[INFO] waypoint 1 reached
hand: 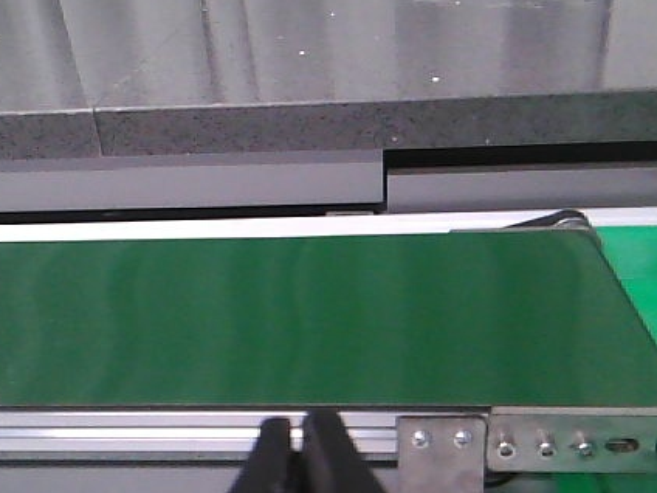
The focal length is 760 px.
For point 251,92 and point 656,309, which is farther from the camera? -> Point 251,92
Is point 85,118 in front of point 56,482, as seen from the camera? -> No
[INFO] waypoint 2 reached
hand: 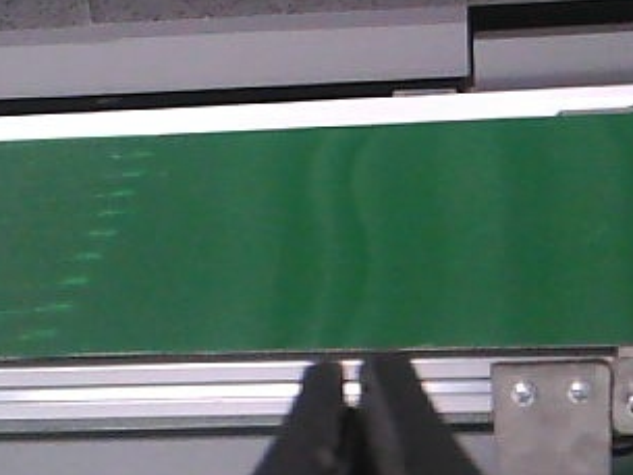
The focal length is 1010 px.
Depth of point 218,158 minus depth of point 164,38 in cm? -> -18.8 centimetres
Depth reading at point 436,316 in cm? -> 30.5 centimetres
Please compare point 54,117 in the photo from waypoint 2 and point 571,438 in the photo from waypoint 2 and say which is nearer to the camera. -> Point 571,438 in the photo from waypoint 2
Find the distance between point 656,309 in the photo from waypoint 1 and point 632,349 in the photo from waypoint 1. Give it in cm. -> 16.1 centimetres
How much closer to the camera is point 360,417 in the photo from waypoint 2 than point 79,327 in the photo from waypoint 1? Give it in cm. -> 24.9 centimetres
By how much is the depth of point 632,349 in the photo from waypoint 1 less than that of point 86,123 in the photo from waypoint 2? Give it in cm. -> 29.8 centimetres
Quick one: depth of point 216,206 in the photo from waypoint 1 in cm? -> 60.8 centimetres
